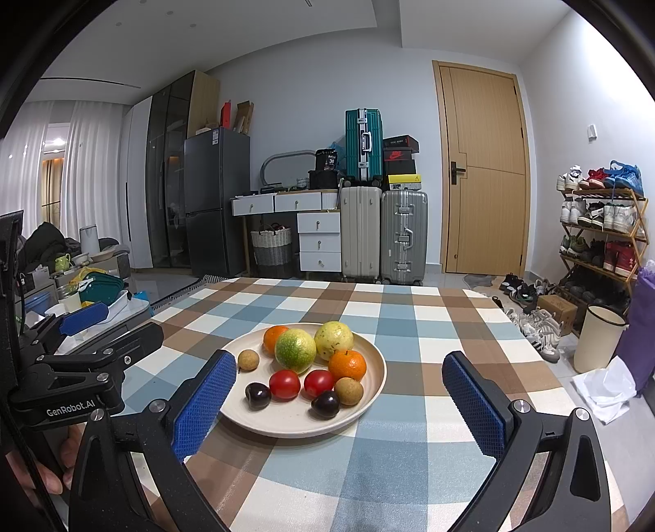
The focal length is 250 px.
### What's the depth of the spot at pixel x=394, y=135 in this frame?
2.05 meters.

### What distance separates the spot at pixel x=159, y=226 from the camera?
2.55 meters.

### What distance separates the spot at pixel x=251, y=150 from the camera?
2.28 meters.

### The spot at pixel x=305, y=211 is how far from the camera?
2.14 meters.

